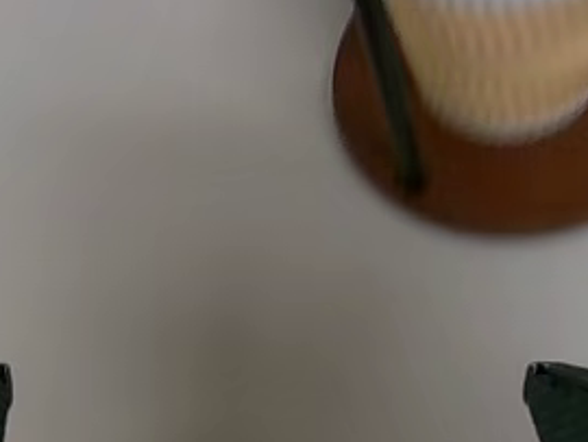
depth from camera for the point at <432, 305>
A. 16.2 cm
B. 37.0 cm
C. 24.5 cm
C.
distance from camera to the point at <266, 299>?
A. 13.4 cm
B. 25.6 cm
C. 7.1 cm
B.
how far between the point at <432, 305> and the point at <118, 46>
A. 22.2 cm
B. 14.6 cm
B.
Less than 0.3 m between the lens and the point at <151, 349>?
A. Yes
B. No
A.
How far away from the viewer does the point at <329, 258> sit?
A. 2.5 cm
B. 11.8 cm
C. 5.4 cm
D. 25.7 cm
D.
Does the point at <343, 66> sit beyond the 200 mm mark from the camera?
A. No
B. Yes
B.
